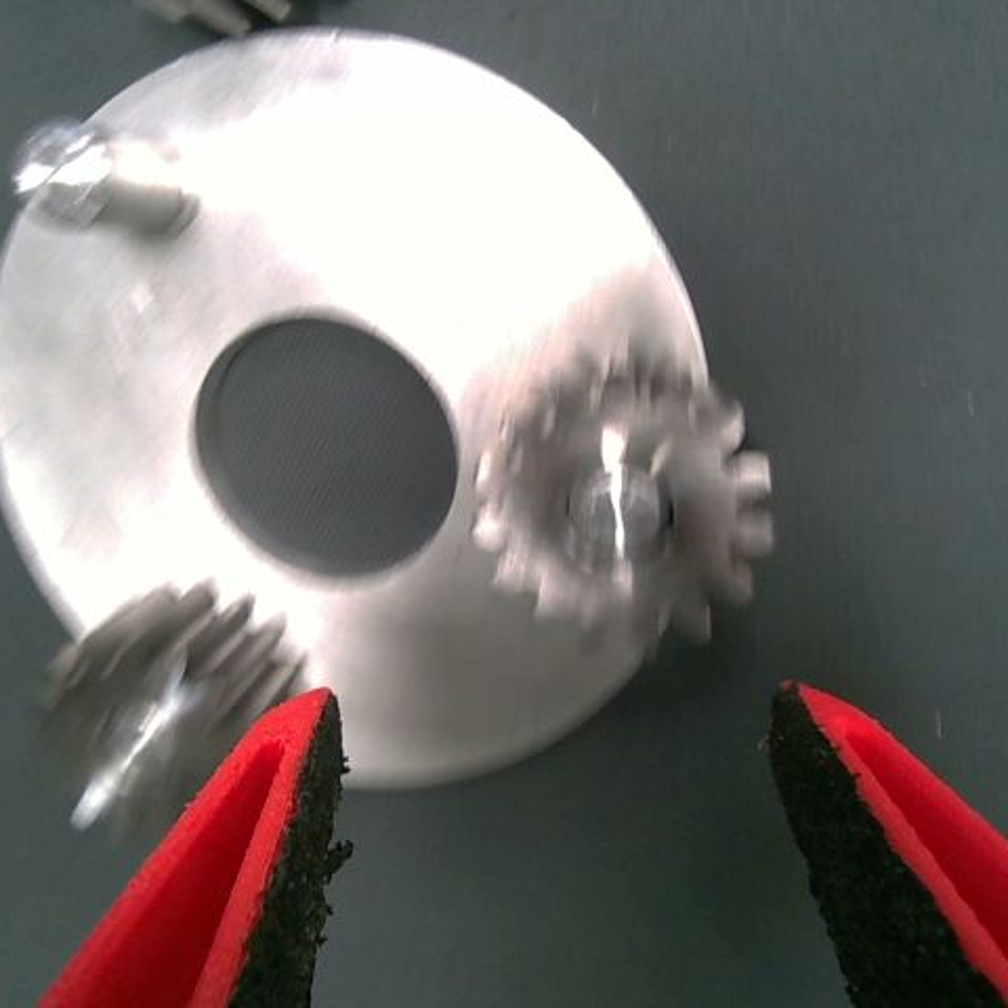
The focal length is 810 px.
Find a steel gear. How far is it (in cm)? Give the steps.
Position in the image: (618, 513)
Edges: (484, 455), (771, 537)
Span in pixels = sqrt((771 - 484)**2 + (537 - 455)**2) = 298 px
Real span ~ 5.3 cm
Depth = focal length * real span / span in pixels = 810 * 5.3 / 298 = 14.4 cm
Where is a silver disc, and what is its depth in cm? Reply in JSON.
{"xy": [381, 187], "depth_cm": 13.7}
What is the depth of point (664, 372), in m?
0.138
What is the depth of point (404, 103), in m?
0.133
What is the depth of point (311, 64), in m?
0.133
